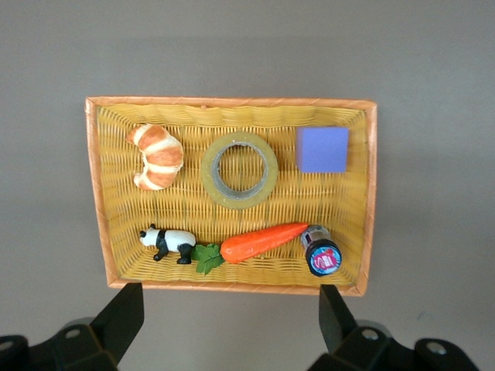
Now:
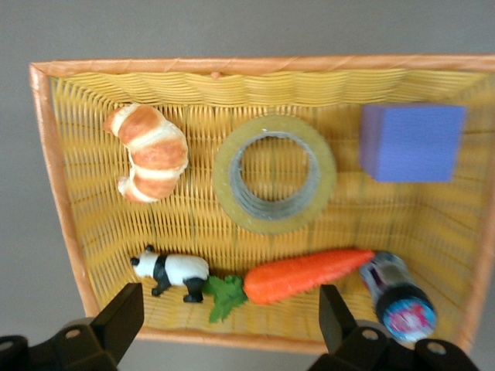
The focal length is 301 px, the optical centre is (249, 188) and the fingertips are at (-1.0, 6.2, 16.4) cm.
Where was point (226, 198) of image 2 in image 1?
[209, 185]
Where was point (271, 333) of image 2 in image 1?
[239, 281]
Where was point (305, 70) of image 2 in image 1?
[257, 105]
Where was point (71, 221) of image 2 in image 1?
[102, 201]
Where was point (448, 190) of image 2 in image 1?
[349, 180]
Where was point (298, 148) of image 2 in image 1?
[256, 153]
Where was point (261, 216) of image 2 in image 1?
[231, 197]
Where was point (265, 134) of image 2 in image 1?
[234, 143]
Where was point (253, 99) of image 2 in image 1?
[227, 122]
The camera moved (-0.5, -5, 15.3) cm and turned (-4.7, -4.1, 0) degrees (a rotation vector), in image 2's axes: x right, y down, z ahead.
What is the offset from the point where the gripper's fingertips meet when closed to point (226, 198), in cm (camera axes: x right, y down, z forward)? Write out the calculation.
Same point in image 1: (209, 185)
Lens distortion: small
With the camera's turn undone = (209, 185) rotated by (4.7, 4.1, 0) degrees = (231, 160)
Parallax in y = 160 - 198 = -38 px
Pixels from centre = 160 - 188 = -28 px
Depth = (focal length · move down - pixels from centre · move ahead) / parallax = (301 · (-5) - (-28) · 15.3) / (-38) = (-1505 - (-428.4)) / (-38) = -1076.6 / (-38) = 28.3 cm
Right of the camera = (x - centre x) · depth / focal length = (226 - 249) · 28.3 / 301 = -2.2 cm
Down from the camera = (y - centre y) · depth / focal length = (198 - 188) · 28.3 / 301 = 0.9 cm
Offset = (right, down, depth) - fingertips = (-2.2, 0.9, 28.3) - (-1.0, 6.2, 16.4) = (-1.2, -5.3, 11.9) cm
If I closed now, would that point be between the fingertips? no
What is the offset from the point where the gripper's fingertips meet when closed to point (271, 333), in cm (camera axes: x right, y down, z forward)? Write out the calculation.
Same point in image 1: (239, 281)
Lens distortion: small
With the camera's turn undone = (239, 281) rotated by (4.7, 4.1, 0) degrees = (261, 255)
Parallax in y = 255 - 333 = -78 px
Pixels from centre = 255 - 188 = 67 px
Depth = (focal length · move down - pixels from centre · move ahead) / parallax = (301 · (-5) - 67 · 15.3) / (-78) = (-1505 - 1025.1) / (-78) = -2530.1 / (-78) = 32.4 cm
Right of the camera = (x - centre x) · depth / focal length = (271 - 249) · 32.4 / 301 = 2.4 cm
Down from the camera = (y - centre y) · depth / focal length = (333 - 188) · 32.4 / 301 = 15.6 cm
Offset = (right, down, depth) - fingertips = (2.4, 15.6, 32.4) - (-1.0, 6.2, 16.4) = (3.4, 9.4, 16.0) cm
If I closed now, would that point be between the fingertips? no
